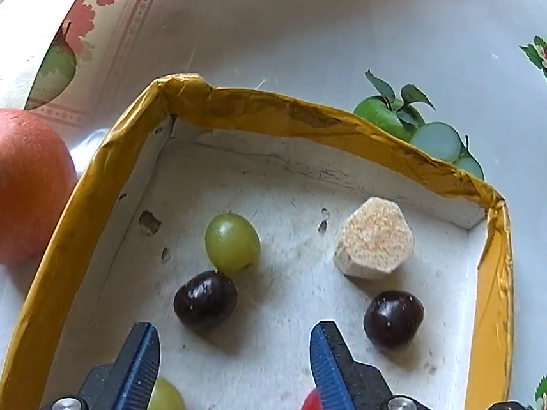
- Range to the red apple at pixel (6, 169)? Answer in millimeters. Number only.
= 141
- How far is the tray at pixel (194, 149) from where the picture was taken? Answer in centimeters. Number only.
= 20.2
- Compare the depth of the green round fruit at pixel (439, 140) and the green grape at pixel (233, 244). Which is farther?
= green round fruit
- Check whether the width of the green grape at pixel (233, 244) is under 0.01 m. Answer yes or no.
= no
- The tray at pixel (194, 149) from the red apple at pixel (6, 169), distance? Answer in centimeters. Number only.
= 9.7
